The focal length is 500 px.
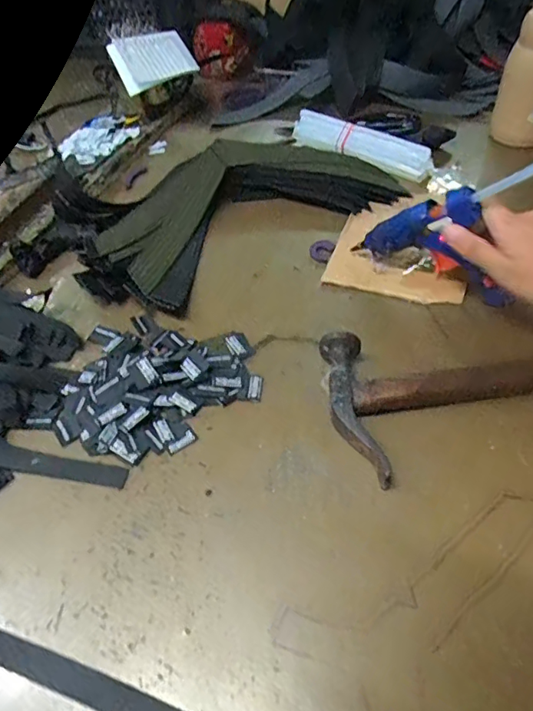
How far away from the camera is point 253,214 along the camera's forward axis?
56.6cm

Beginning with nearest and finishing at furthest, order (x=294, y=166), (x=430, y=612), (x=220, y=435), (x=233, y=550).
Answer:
(x=430, y=612), (x=233, y=550), (x=220, y=435), (x=294, y=166)

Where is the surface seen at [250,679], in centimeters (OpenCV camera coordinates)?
(-0.8, 17.4, 27.0)

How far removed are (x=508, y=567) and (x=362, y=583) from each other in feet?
0.285

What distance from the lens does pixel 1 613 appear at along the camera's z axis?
11.83 inches

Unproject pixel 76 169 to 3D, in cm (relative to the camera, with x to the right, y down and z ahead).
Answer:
(-24.0, -23.5, 63.5)

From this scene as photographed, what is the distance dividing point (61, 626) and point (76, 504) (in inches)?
3.07

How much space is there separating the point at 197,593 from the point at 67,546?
9.4 centimetres

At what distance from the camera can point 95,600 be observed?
0.992 feet

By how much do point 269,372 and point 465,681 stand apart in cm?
23.9

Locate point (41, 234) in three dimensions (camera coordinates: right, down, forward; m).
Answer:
(-0.241, -0.129, 0.538)

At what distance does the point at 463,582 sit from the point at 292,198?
1.377ft

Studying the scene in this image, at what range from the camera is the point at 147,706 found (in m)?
0.264

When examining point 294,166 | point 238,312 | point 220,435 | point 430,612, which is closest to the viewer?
point 430,612

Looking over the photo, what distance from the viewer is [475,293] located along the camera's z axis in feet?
1.487

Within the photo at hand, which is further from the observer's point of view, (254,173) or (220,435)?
(254,173)

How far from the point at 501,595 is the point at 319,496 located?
12.0 centimetres

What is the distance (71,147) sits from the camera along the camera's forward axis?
672 millimetres

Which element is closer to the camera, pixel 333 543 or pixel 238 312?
pixel 333 543

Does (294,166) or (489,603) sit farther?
(294,166)

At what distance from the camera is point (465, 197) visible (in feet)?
1.318

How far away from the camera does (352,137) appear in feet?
2.018

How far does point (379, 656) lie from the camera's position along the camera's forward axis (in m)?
0.273
